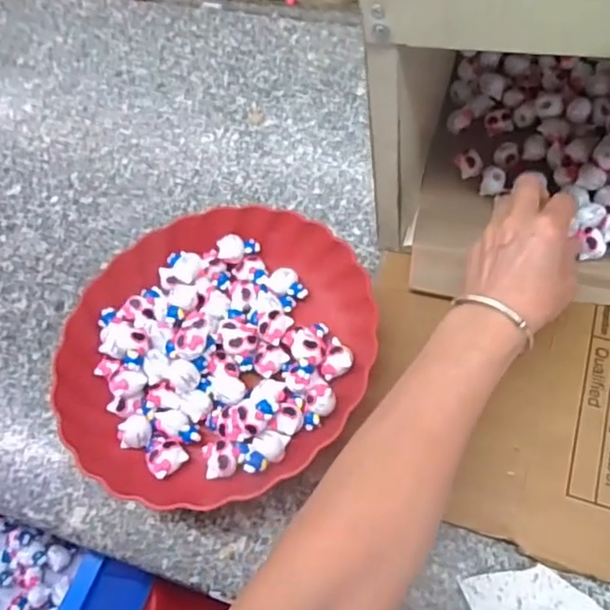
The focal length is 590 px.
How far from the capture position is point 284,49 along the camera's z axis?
2.243ft

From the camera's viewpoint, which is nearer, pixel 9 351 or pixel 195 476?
pixel 195 476

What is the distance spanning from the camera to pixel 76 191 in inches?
24.91

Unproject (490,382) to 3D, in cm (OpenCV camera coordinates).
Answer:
(11.4, 4.7, 35.2)

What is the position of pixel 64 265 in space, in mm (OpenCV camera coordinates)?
(-224, -38, 589)

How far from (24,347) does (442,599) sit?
404 mm

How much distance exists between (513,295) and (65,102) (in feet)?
1.876

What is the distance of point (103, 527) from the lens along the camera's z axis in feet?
1.510

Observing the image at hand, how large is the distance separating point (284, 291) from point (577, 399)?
246 millimetres

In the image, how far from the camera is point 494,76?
1.770 ft

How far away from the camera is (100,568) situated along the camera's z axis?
1.842ft

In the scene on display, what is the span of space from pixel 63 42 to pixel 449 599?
0.749m

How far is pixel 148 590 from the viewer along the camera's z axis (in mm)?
670

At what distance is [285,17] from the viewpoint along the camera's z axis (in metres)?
0.714

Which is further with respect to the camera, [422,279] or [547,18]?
[422,279]

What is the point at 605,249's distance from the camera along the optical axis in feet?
1.449

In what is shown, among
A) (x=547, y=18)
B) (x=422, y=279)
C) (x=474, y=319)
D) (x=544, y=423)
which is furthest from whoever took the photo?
(x=422, y=279)

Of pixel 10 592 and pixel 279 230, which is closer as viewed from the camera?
pixel 279 230

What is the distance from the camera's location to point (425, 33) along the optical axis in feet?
1.034

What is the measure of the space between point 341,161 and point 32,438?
36.5 centimetres

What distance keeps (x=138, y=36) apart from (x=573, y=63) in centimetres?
51.4

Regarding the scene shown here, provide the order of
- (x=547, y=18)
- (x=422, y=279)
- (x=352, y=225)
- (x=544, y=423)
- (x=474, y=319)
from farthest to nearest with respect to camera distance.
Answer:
(x=352, y=225) → (x=422, y=279) → (x=544, y=423) → (x=474, y=319) → (x=547, y=18)

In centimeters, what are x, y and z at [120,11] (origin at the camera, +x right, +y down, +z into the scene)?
(-23.2, -37.6, 77.2)
